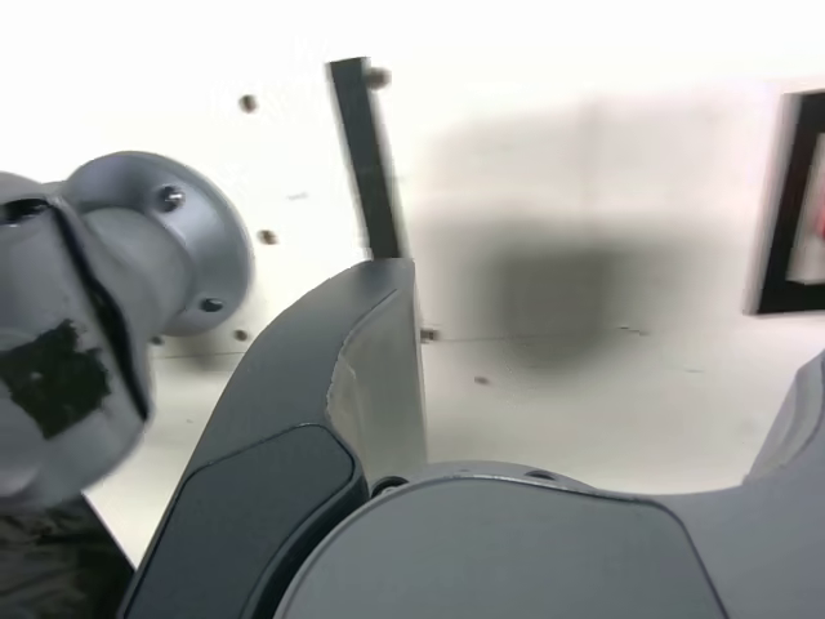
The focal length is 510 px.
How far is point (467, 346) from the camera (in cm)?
28.6
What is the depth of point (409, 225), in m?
0.254
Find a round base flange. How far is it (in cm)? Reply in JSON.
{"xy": [147, 183], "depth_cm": 24.6}
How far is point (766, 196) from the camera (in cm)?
22.5
